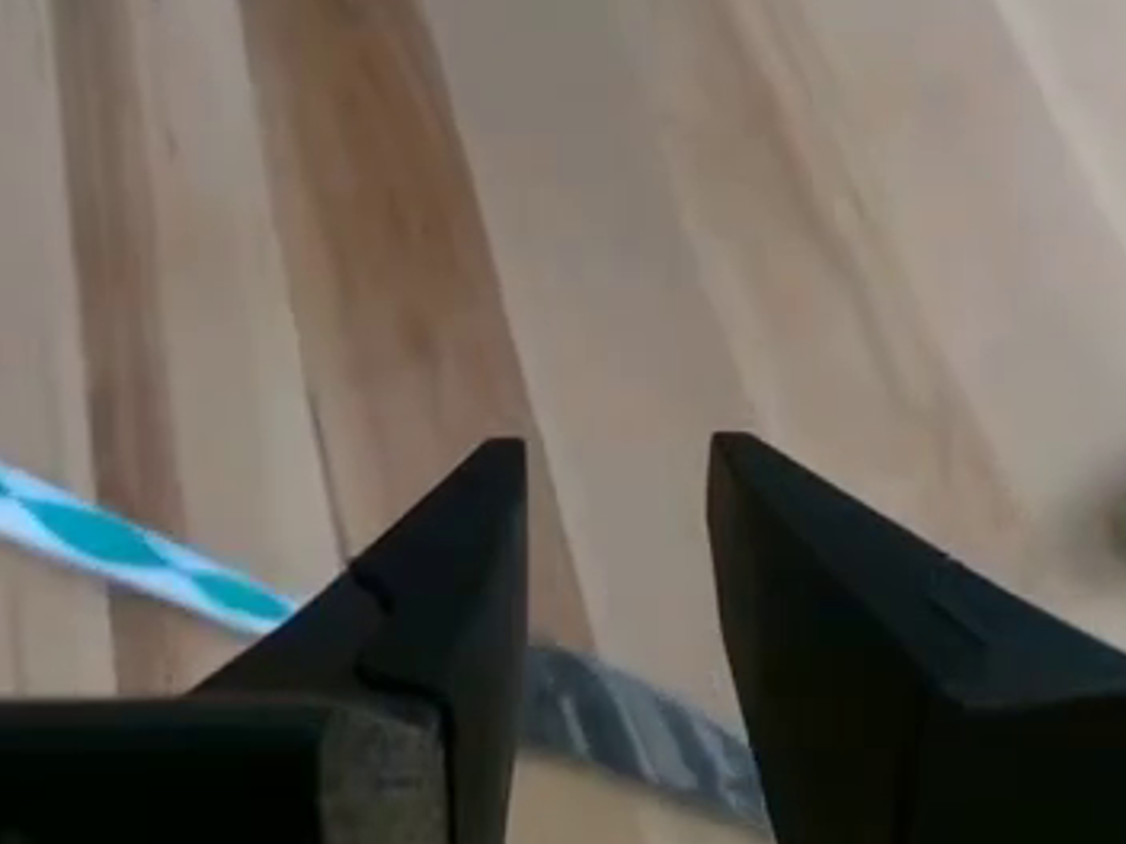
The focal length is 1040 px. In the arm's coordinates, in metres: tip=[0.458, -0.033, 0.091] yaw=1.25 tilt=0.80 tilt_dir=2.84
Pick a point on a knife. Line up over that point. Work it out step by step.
Knife: pixel (602, 720)
Going straight down, the gripper lands at: (589, 616)
Gap right in the image ~ 0.002 m
Gap up in the image ~ -0.019 m
Image right, in the arm's axes = (cos(yaw), sin(yaw)) = (cos(1.25), sin(1.25)) = (0.315, 0.949)
Image up, in the arm's axes = (-sin(yaw), cos(yaw)) = (-0.949, 0.315)
Move = gap right * image right + gap up * image up = 0.002 * (0.315, 0.949) + (-0.019) * (-0.949, 0.315) = (0.019, -0.004) m
Goal = tip + move = (0.458, -0.033) + (0.019, -0.004) = (0.477, -0.037) m
Length of the move = sqrt(0.019**2 + (-0.004)**2) = 0.019 m
Lined up before moving (within 0.02 m)? 0.019 < 0.02, so yes
